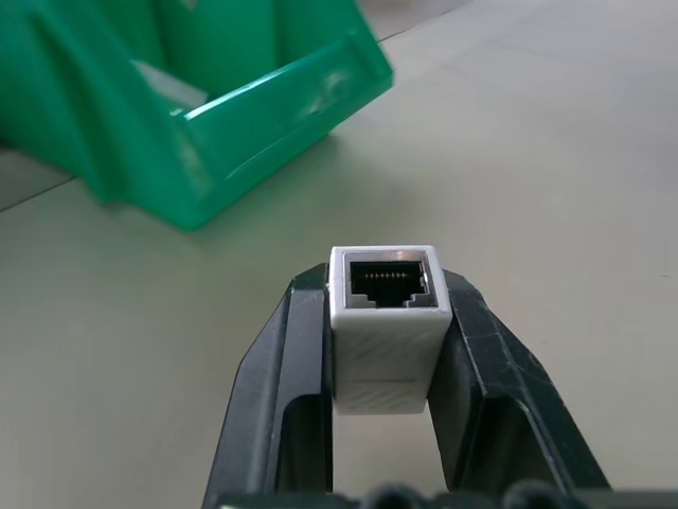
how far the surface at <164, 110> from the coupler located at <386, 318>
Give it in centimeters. About 9 centimeters.
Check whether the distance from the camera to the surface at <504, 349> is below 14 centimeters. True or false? True.
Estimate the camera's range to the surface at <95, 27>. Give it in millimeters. About 106 millimeters.
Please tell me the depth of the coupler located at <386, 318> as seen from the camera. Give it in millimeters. About 68 millimeters.
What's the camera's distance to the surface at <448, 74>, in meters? About 0.27 meters.
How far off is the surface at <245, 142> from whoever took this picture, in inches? About 5 inches.
